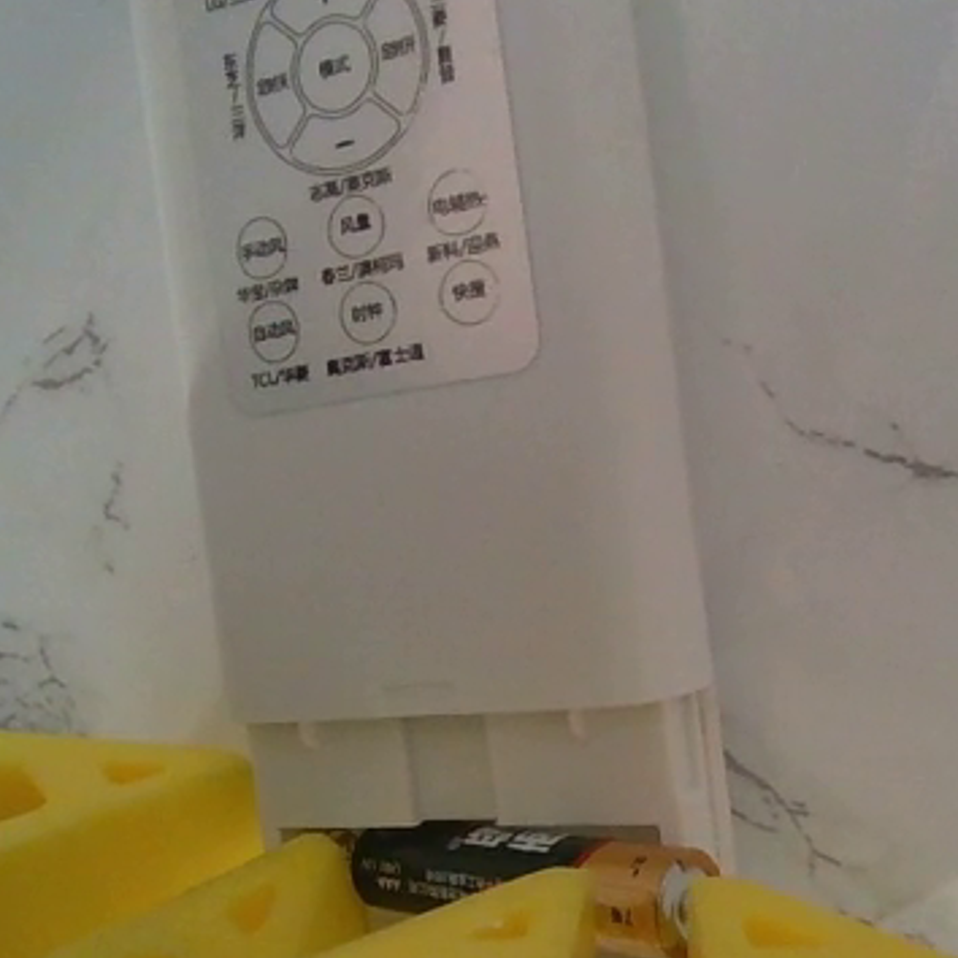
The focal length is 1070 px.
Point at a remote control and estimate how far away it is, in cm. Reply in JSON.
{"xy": [418, 534], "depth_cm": 10.5}
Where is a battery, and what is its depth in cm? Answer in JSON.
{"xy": [496, 856], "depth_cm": 10.6}
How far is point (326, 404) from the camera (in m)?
0.11
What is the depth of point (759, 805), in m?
0.12
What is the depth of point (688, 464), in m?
0.11
